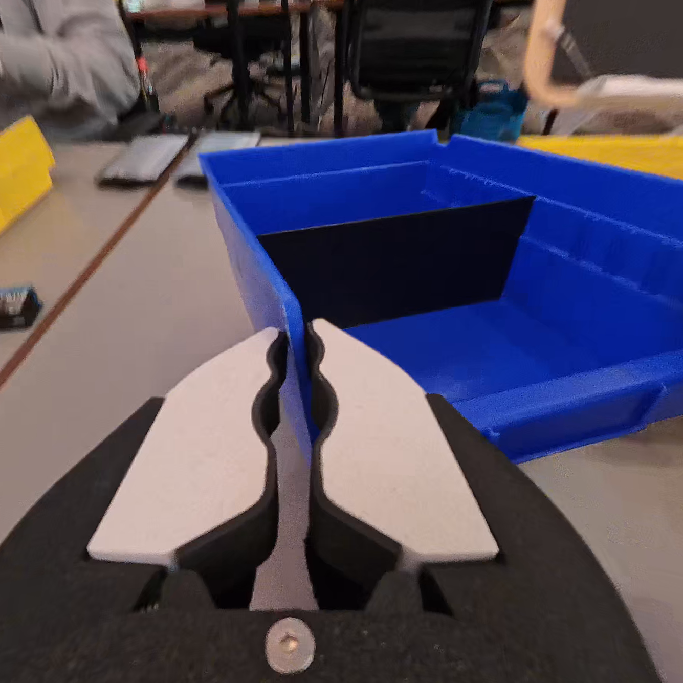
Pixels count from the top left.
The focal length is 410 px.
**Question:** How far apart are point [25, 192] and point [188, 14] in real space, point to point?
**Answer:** That's roughly 1929 mm.

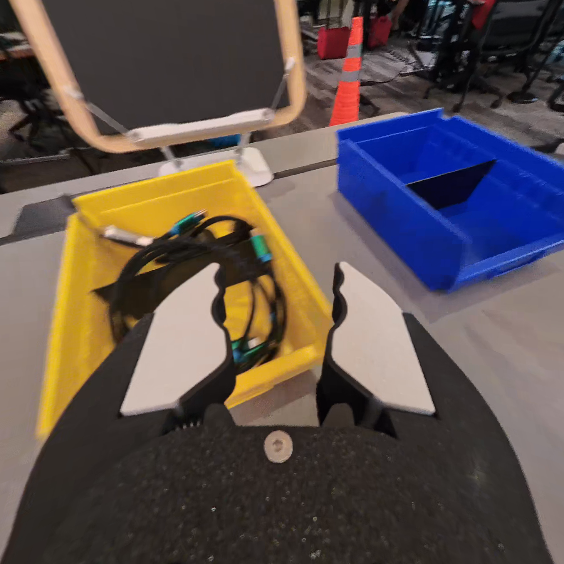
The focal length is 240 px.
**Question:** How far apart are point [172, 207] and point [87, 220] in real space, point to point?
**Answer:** That's roughly 103 mm.

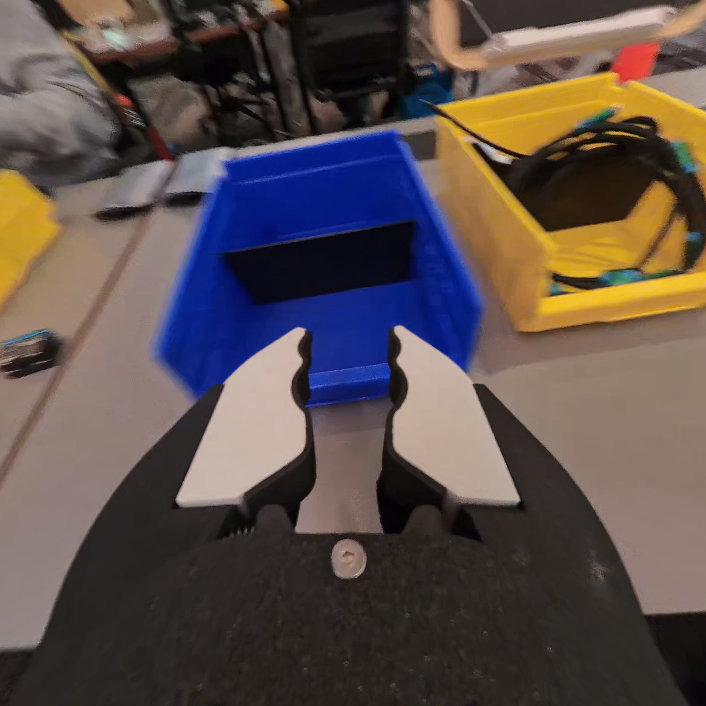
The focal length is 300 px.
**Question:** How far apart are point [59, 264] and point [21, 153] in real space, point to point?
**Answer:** That's roughly 449 mm.

